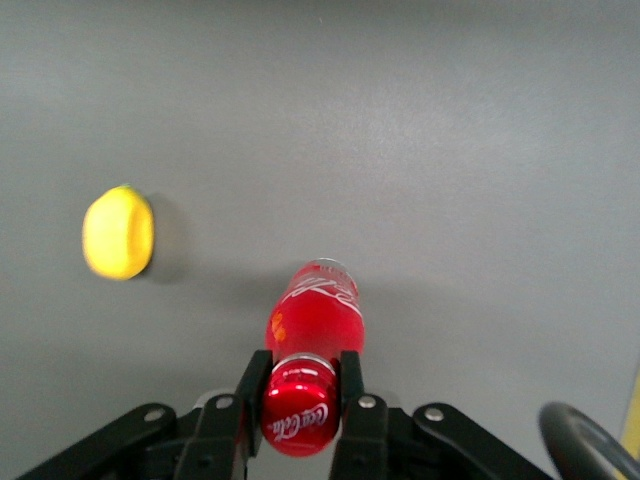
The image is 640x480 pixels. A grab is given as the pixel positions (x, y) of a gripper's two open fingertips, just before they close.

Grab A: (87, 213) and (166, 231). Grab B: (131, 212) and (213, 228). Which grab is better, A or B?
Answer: A

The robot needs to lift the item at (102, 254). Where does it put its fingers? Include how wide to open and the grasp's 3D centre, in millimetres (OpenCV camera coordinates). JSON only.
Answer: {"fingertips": [[85, 202], [166, 211]], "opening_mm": 80, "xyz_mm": [-185, -31, 356]}

